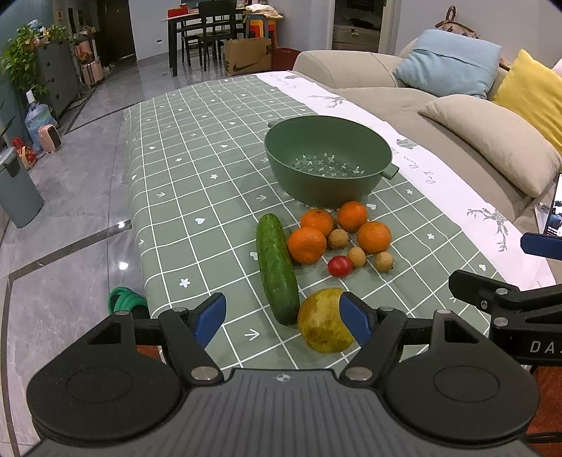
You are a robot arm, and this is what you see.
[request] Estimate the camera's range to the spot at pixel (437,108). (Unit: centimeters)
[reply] I'd say 61.0 cm.
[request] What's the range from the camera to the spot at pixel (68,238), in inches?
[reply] 33.9 in, roughly.
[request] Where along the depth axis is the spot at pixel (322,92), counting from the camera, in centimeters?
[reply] 75.2 cm or so.
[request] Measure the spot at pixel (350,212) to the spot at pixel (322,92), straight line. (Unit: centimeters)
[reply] Somewhere around 59.8 cm.
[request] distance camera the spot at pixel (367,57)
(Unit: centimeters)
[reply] The spot at pixel (367,57) sits about 93.5 cm away.
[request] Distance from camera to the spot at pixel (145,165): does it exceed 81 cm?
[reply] nope
